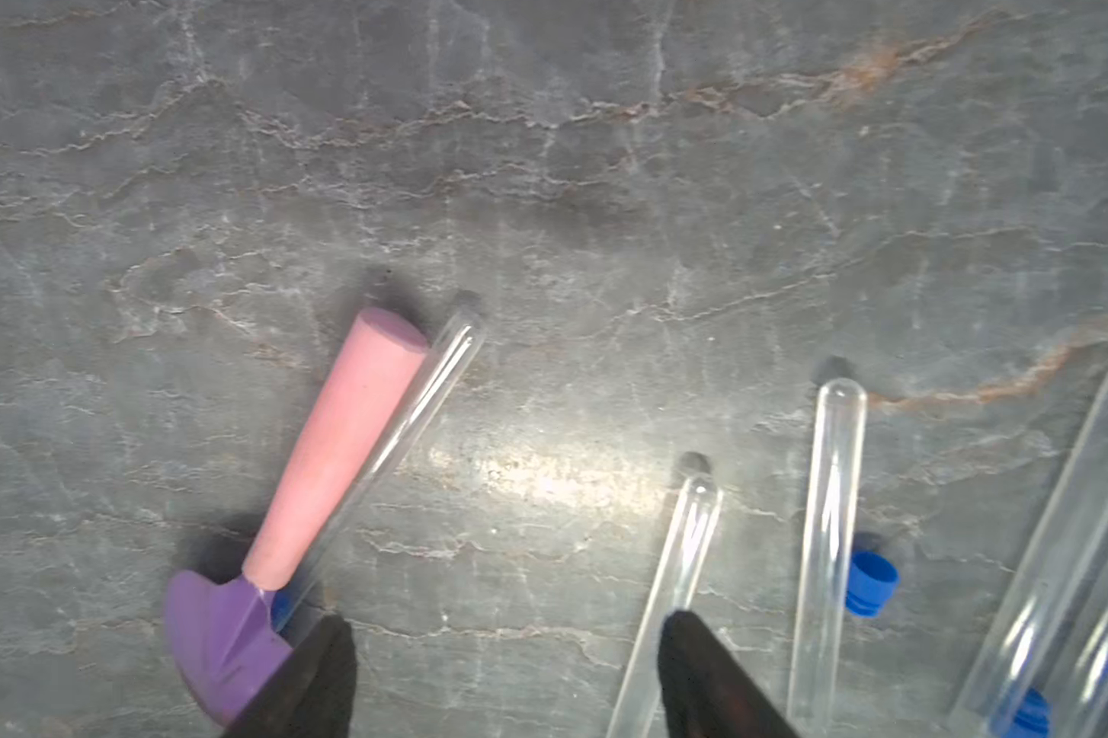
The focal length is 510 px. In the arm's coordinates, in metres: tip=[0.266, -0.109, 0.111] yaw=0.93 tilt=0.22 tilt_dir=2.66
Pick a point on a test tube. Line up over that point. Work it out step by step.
Test tube: at (701, 496)
Spot straight below the gripper: (505, 430)
Gap right in the picture ~ 0.072 m
Gap up in the picture ~ -0.023 m
Picture right, in the arm's axes = (cos(yaw), sin(yaw)) = (cos(0.93), sin(0.93)) = (0.598, 0.802)
Picture up, in the arm's axes = (-sin(yaw), cos(yaw)) = (-0.802, 0.598)
Move = gap right * picture right + gap up * picture up = 0.072 * (0.598, 0.802) + (-0.023) * (-0.802, 0.598) = (0.062, 0.044) m
Target = tip + move = (0.266, -0.109) + (0.062, 0.044) = (0.328, -0.065) m
Length of the move = sqrt(0.062**2 + 0.044**2) = 0.076 m
Lined up already (within 0.02 m)? 0.076 >= 0.02, so no
